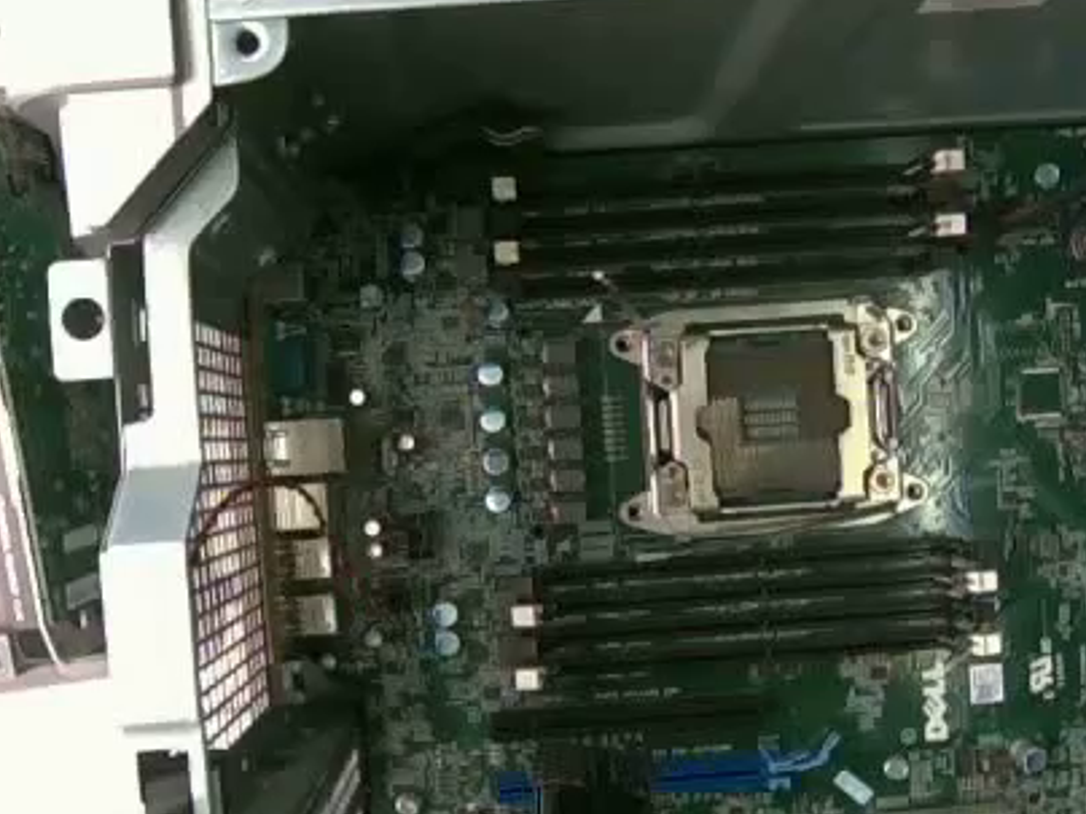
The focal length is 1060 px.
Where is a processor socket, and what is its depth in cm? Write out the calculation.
Position in the image: (772, 401)
Opposite edges: (647, 426), (899, 406)
Size in pixels = sqrt((899 - 647)^2 + (426 - 406)^2) = 253 px
Actual size ≈ 8.4 cm
Distance = focal length * actual size / size in pixels = 1060 * 8.4 / 253 = 35.2 cm
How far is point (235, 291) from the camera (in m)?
0.28
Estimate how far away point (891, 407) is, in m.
0.35
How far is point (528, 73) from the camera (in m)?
0.28
